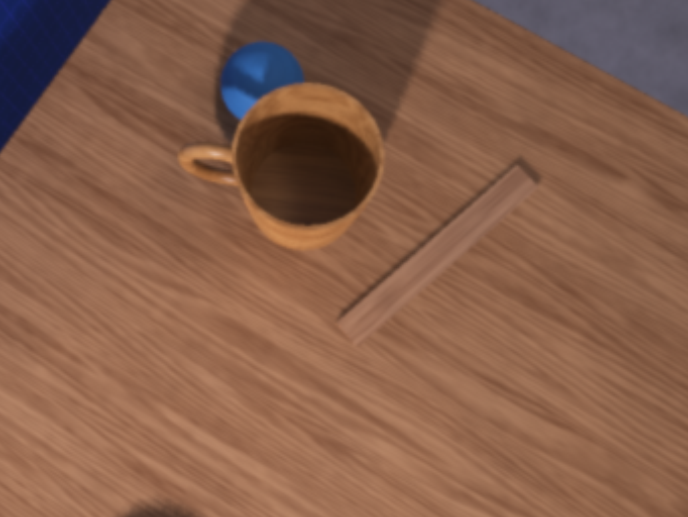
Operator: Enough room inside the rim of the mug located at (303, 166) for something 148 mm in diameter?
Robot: No
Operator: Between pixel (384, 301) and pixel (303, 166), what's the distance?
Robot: 107 mm
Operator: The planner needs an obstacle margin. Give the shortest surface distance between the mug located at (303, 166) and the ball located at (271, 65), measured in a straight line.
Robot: 8 mm
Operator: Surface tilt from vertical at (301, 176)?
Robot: 90°
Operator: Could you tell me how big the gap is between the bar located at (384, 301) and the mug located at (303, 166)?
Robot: 42 mm
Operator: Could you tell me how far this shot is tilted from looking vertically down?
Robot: 10°
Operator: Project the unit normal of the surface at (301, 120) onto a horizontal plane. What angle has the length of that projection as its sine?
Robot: 87°
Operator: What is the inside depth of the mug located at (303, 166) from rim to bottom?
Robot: 97 mm
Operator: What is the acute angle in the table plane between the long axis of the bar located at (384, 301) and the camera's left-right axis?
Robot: 41°
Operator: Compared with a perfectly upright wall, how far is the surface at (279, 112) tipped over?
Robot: 3°
